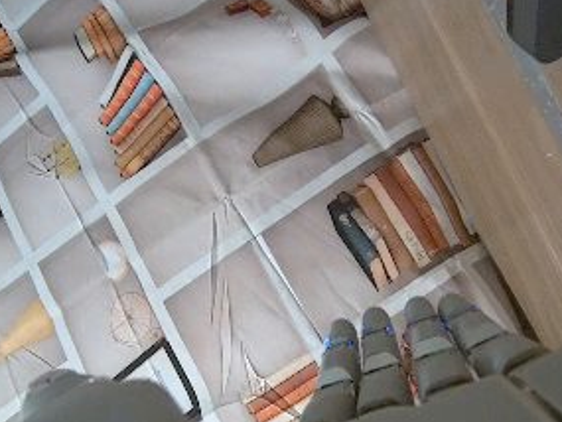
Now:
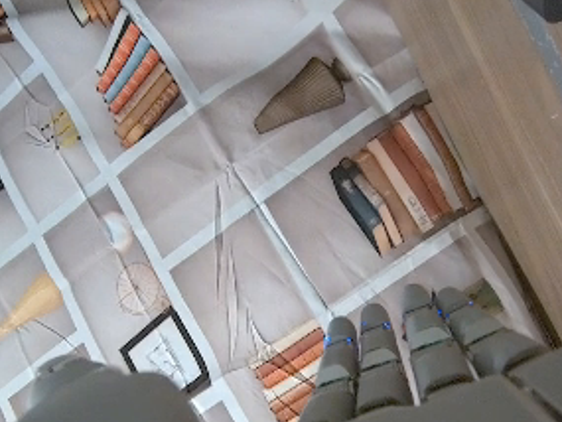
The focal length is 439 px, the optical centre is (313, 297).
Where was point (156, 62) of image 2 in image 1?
[159, 96]
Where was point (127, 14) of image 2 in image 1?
[132, 51]
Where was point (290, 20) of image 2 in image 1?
[291, 60]
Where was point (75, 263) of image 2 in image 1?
[69, 291]
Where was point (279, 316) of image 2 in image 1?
[273, 350]
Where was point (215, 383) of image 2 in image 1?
[207, 417]
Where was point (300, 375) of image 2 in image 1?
[294, 411]
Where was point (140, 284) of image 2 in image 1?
[134, 314]
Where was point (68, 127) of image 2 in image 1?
[69, 157]
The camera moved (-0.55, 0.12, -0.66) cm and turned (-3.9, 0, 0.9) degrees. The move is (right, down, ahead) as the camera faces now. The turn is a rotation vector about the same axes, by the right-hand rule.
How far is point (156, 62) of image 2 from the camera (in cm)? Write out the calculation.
In image 1: (159, 96)
Lens distortion: small, but non-square pixels can throw off triangulation
Estimated depth ≈ 60.9 cm
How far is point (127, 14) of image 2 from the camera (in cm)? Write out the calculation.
In image 1: (132, 51)
Lens distortion: small, but non-square pixels can throw off triangulation
Estimated depth ≈ 60.7 cm
